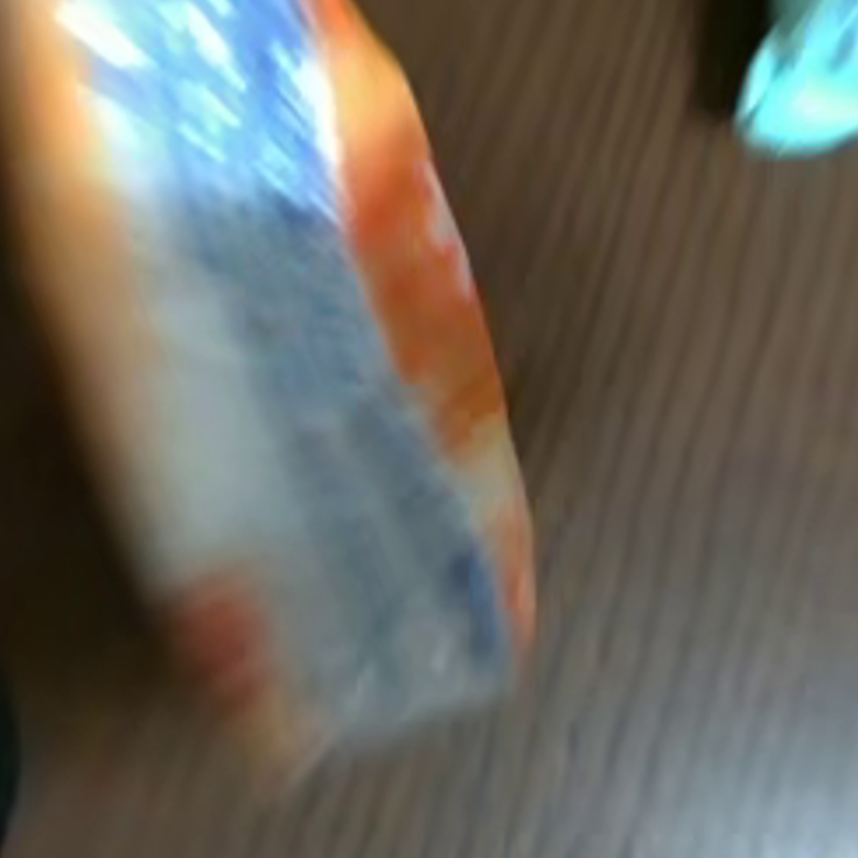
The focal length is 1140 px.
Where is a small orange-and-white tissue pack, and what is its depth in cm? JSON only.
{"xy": [243, 253], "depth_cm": 10.2}
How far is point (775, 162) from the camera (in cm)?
17.5
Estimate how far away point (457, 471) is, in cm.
10.4
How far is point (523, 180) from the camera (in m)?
0.164
